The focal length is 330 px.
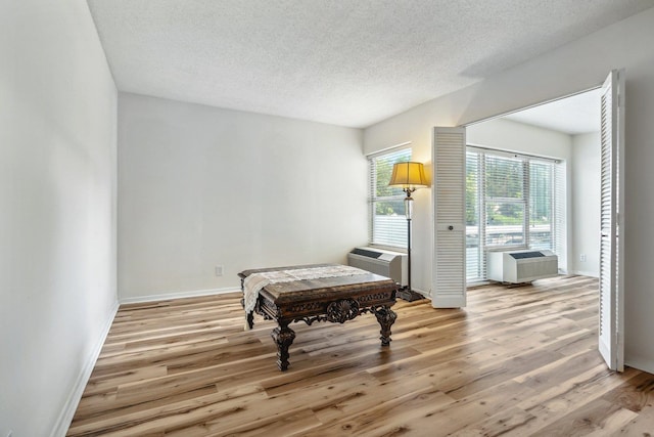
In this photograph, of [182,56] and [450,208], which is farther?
[450,208]

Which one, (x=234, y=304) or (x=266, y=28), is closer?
(x=266, y=28)

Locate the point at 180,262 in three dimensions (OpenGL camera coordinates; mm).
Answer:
(-1813, -543, -4070)

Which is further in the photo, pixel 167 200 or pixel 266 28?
pixel 167 200

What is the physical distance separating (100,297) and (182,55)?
2.18 metres

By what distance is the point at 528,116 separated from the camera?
4.74 metres

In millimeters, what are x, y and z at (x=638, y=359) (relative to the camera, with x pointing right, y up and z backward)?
(2131, -966, -2254)

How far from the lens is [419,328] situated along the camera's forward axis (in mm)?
3023

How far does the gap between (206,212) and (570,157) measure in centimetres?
603

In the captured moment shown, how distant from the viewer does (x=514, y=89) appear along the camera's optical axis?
10.1 feet

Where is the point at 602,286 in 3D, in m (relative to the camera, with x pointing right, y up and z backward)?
(2.00, -0.49, -2.39)

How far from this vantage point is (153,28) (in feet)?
8.18

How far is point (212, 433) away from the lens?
5.20ft

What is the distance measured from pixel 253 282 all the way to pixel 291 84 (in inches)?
84.2

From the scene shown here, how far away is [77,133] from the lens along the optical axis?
6.44 ft

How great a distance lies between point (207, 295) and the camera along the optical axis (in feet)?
13.7

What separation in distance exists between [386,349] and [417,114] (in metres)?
3.00

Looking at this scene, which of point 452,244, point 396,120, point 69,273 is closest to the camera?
point 69,273

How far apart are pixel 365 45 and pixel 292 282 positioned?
2.02m

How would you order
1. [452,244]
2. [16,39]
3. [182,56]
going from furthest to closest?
[452,244], [182,56], [16,39]

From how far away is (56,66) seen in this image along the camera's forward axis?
1608 mm

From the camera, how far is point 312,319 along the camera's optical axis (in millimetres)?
2359

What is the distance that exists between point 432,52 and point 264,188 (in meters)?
2.67
